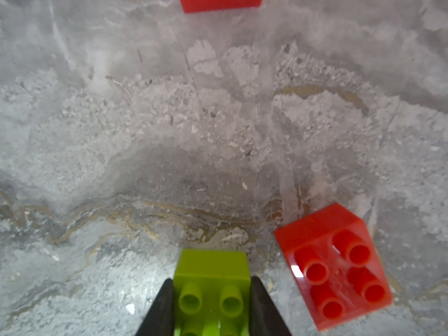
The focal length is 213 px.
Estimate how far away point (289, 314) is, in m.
0.111
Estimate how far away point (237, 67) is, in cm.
9.3
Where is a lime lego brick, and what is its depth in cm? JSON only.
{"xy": [212, 298], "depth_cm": 8.4}
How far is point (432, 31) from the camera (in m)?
0.086
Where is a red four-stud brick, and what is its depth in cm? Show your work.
Pixel: (335, 266)
Edge pixels: (297, 283), (375, 248)
Span in the image = sqrt((375 - 297)**2 + (283 - 248)**2) = 85 px
True span ~ 3.2 cm
Depth = focal length * true span / span in the image = 213 * 3.2 / 85 = 8.0 cm
